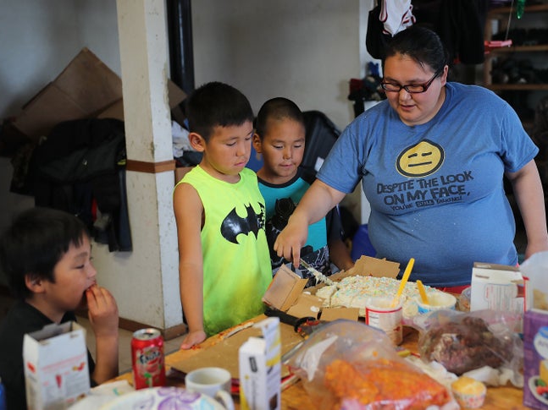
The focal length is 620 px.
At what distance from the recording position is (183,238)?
1784 mm

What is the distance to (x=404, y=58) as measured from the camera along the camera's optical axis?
1.90 metres

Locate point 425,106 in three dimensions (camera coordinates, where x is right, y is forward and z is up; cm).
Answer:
(47, 192, 31)

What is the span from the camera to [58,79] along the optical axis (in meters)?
4.46

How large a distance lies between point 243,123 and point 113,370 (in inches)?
32.9

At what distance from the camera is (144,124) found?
3.68 m

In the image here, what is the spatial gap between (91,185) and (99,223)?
248 millimetres

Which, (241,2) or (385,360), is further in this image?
(241,2)

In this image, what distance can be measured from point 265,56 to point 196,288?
3.99m

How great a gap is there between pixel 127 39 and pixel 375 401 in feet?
10.00

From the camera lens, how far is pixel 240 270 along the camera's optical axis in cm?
191

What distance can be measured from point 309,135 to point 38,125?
1967 millimetres

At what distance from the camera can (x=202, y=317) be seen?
69.0 inches

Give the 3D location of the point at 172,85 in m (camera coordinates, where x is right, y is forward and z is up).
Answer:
(-0.71, 4.32, 0.83)

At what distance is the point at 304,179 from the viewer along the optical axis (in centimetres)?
235

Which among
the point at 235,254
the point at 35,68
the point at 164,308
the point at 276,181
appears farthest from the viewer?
the point at 35,68

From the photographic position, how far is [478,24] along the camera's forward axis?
365cm

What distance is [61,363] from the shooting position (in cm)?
110

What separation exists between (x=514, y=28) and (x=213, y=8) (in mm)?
2956

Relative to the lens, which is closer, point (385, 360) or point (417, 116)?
point (385, 360)

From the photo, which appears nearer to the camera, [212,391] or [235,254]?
[212,391]

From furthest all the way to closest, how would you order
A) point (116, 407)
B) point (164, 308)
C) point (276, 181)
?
point (164, 308) → point (276, 181) → point (116, 407)

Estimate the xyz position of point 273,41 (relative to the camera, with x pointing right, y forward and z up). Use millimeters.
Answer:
(-7, 5333, 1416)
